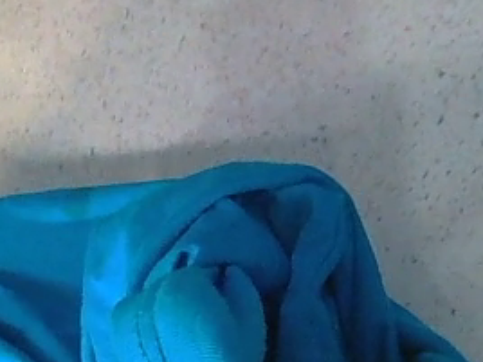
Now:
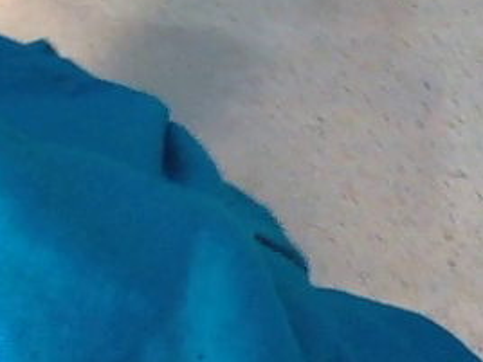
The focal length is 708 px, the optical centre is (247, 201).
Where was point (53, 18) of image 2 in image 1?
[2, 53]
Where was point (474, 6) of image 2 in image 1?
out of view
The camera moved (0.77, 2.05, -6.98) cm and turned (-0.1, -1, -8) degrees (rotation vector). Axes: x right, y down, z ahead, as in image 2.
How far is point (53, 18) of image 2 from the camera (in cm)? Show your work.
Same point in image 1: (2, 53)
Lens distortion: small
Without the rotation = (2, 53) rotated by (0.1, 1, 8) degrees = (39, 21)
Shift in x = 39 − 53 = -14 px
Pixels from centre = 39 − 247 = -208 px
Depth = (focal length × move right − pixels from centre × move ahead) / shift = (708 × 0.77 − (-208) × (-6.98)) / (-14) = (545.16 − 1451.84) / (-14) = -906.68 / (-14) = 64.8 cm
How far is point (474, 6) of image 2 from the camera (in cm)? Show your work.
Same point in image 1: out of view, so can't triangulate
Depth by eye ≈ 50.8 cm
